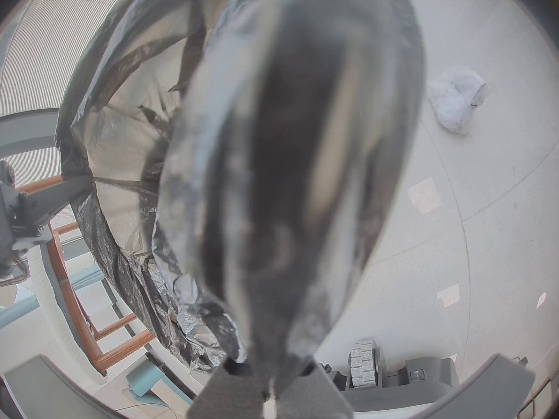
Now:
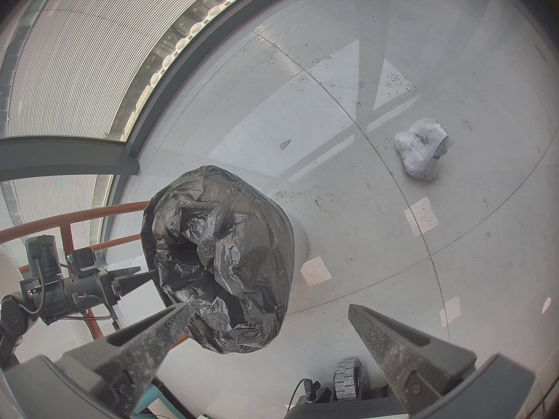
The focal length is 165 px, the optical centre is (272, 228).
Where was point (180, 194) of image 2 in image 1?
moved
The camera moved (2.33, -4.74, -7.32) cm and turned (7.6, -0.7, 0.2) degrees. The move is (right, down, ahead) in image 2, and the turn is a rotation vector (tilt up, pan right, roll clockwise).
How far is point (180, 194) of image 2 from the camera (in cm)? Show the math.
Match in image 1: it moved, so can't triangulate
Depth ≈ 16.9 cm
